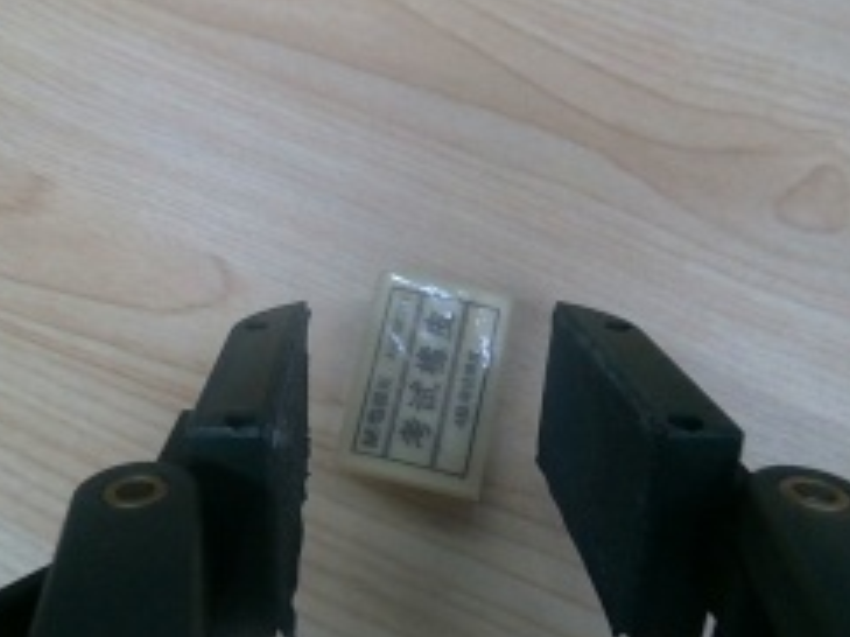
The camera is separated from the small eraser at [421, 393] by 11.7cm.
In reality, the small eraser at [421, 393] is 2.2cm wide.
